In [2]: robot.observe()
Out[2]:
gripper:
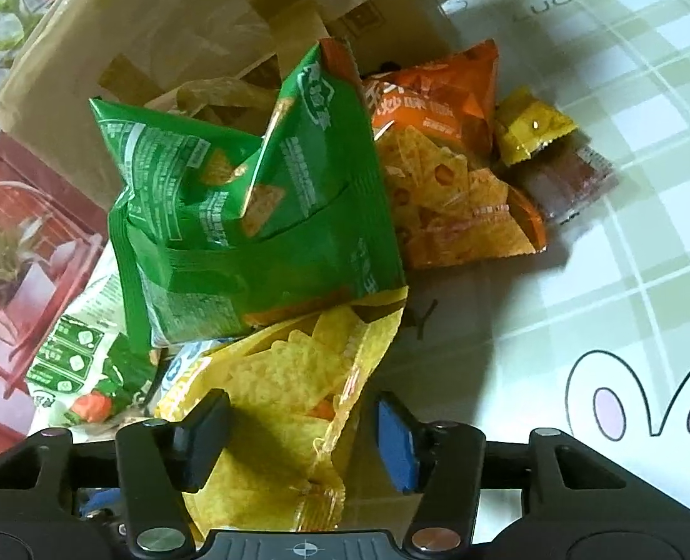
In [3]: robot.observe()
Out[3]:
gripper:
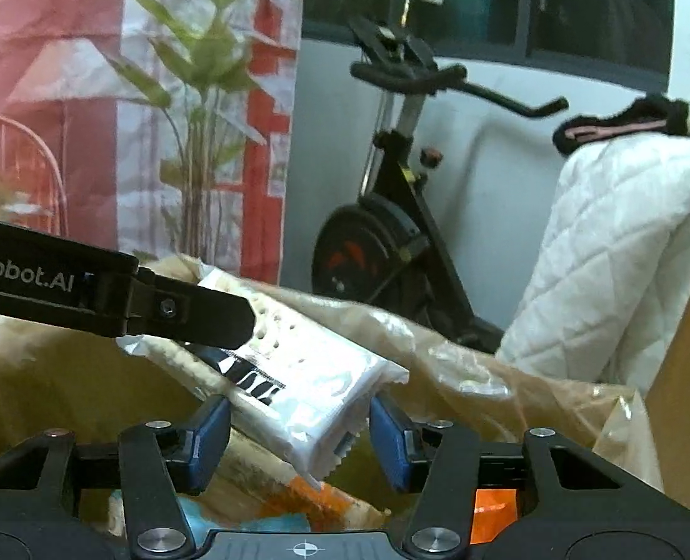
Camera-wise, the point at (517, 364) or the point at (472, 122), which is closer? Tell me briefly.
The point at (517, 364) is closer to the camera.

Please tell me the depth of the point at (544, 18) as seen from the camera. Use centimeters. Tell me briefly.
109.7 centimetres, roughly.

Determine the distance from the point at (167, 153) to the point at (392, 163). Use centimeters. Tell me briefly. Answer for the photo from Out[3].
53.6 centimetres or so.

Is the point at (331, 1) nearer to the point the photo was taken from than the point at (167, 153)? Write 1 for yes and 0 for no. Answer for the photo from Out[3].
0

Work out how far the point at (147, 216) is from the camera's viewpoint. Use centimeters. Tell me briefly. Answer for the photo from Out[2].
Depth: 17.0 centimetres.

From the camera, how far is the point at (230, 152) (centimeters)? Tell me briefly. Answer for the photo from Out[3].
Close to 96.5 centimetres.

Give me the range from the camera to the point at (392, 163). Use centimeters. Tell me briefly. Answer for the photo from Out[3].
Somewhere near 113.3 centimetres.

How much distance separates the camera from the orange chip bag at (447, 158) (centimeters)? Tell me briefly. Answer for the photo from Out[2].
Depth: 19.4 centimetres.

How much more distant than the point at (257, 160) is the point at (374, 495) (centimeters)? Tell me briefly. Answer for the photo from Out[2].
3.1 centimetres farther.

